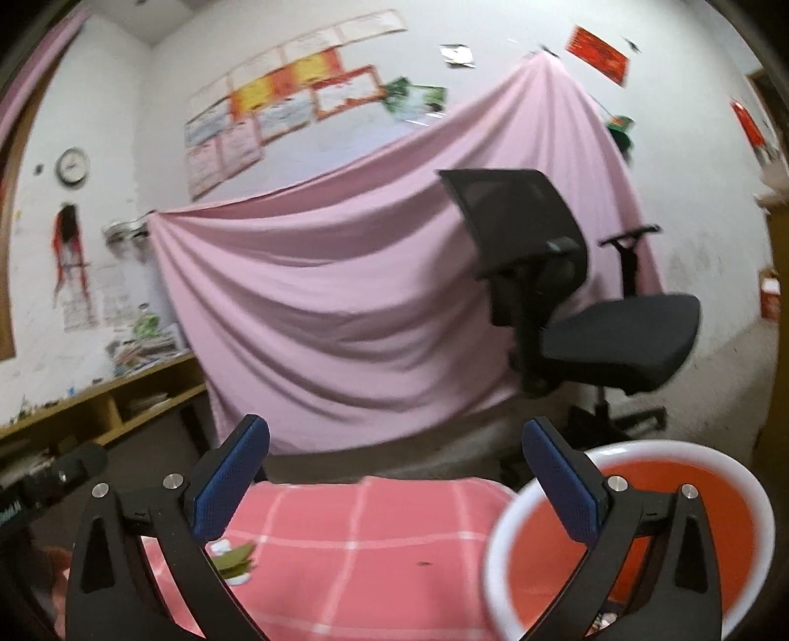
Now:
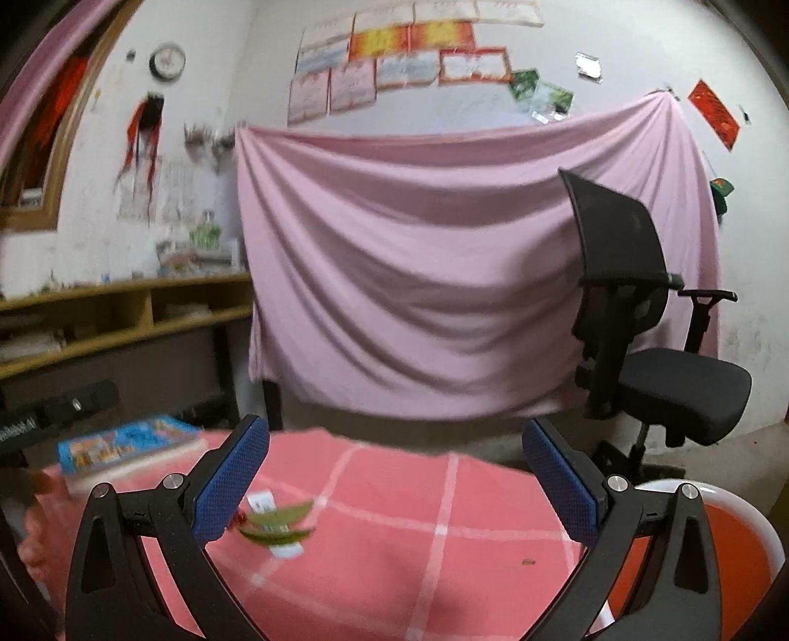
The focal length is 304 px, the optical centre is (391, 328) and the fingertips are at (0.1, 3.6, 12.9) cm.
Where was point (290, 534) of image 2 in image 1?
[240, 567]
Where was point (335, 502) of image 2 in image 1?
[272, 538]
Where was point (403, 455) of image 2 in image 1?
[324, 490]
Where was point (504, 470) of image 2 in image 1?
[411, 484]
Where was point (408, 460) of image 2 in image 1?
[327, 493]
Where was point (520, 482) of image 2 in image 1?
[426, 493]
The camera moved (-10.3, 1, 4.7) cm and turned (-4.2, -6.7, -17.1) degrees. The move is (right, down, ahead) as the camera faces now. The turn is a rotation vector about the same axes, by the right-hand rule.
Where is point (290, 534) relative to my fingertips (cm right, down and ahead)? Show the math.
Match in image 1: (240, 567)
Lens distortion: too large to triangulate
Depth ~ 18.2 cm
Right of the camera ~ -7.7 cm
Down from the camera ~ 15.6 cm
From the fingertips = (right, down, depth) - fingertips = (-7.7, 15.6, 18.2) - (0.1, 3.6, 12.9) = (-7.8, 12.0, 5.3) cm
Between the fingers? no
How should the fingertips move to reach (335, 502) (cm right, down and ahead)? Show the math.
Match in image 1: (272, 538)
Lens distortion: too large to triangulate
Depth ~ 22.5 cm
Right of the camera ~ -4.8 cm
Down from the camera ~ 14.8 cm
From the fingertips = (right, down, depth) - fingertips = (-4.8, 14.8, 22.5) - (0.1, 3.6, 12.9) = (-4.9, 11.2, 9.6) cm
Between the fingers? no
